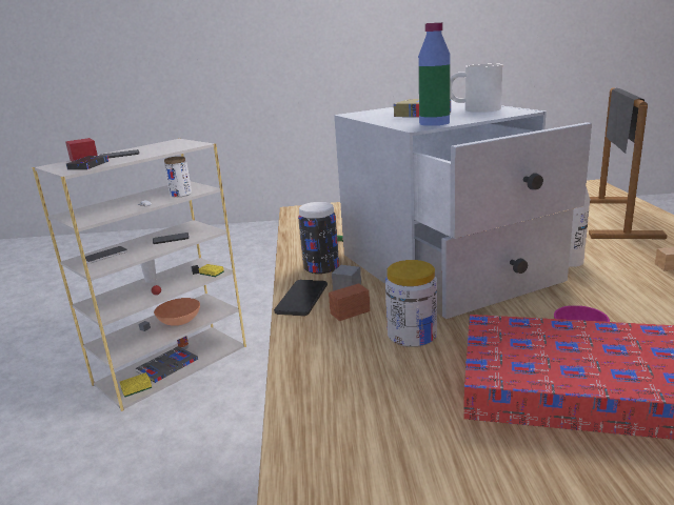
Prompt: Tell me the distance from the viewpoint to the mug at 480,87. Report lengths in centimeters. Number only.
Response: 108.0

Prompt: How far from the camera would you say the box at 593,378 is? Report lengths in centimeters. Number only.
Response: 71.6

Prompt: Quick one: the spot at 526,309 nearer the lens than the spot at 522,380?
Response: No.

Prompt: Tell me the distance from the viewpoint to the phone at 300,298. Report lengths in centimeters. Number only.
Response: 109.4

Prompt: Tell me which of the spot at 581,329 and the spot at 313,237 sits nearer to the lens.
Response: spot at 581,329

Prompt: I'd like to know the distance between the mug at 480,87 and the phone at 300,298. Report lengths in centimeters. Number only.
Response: 53.5

